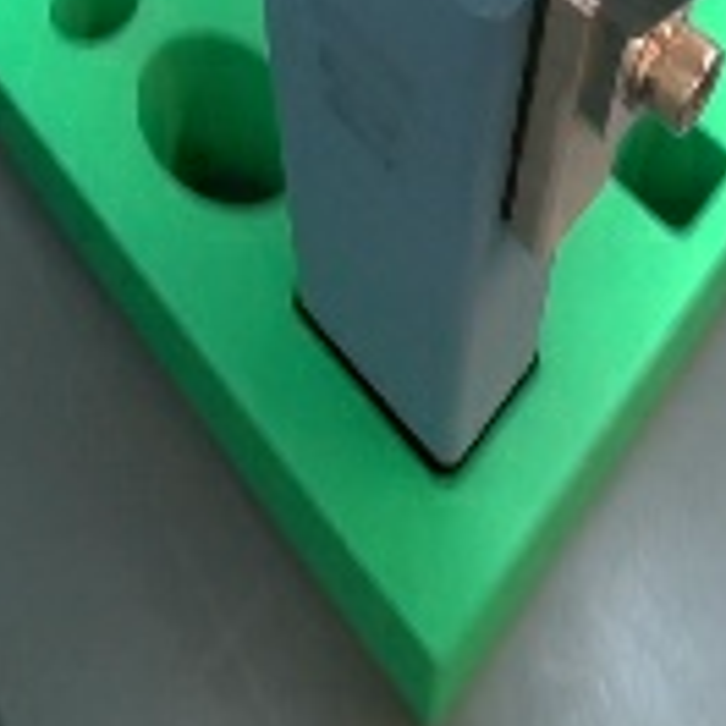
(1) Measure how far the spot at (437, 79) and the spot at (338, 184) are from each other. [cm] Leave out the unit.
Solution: 4.1
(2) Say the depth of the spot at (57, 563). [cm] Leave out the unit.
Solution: 23.7
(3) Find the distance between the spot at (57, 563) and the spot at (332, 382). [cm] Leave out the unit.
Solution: 9.2
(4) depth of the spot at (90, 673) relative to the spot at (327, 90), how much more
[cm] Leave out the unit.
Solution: 8.7
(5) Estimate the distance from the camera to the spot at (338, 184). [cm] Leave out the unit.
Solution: 15.2
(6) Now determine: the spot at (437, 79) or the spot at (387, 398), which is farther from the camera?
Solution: spot at (387, 398)
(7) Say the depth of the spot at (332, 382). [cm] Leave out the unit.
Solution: 19.8
